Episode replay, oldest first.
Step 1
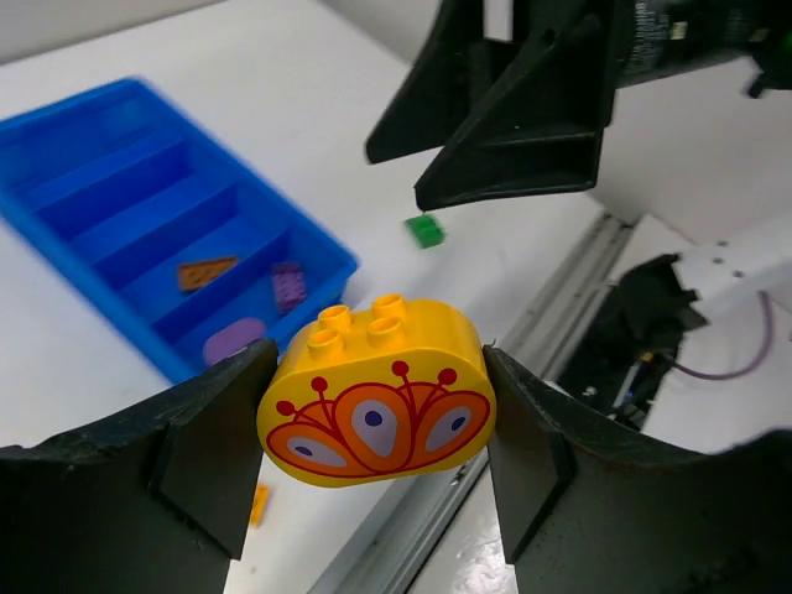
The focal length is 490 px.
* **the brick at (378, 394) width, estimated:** 5.9cm
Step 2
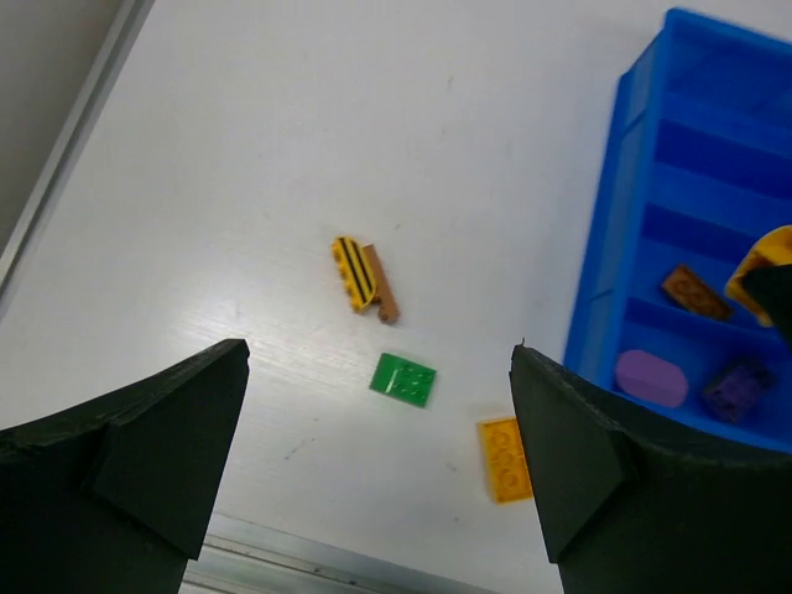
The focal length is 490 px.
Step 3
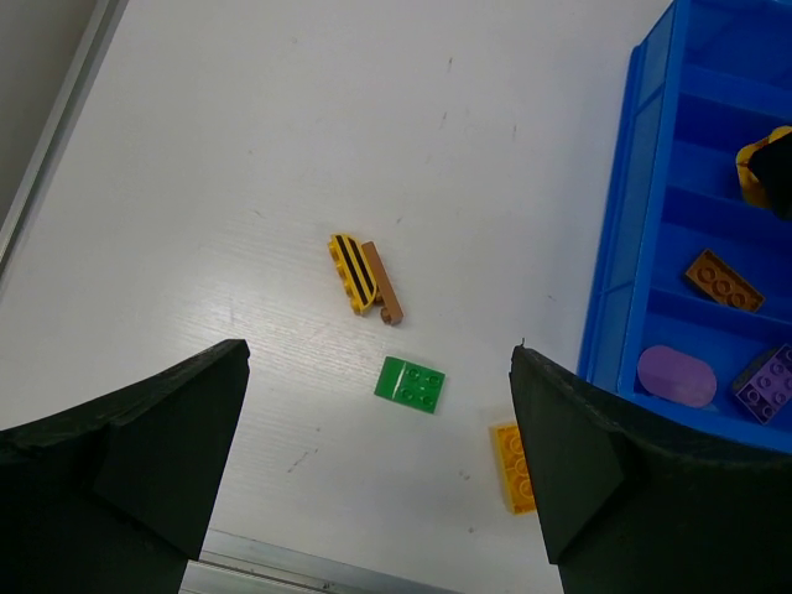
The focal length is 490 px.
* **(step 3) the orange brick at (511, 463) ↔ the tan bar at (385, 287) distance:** 16.1cm
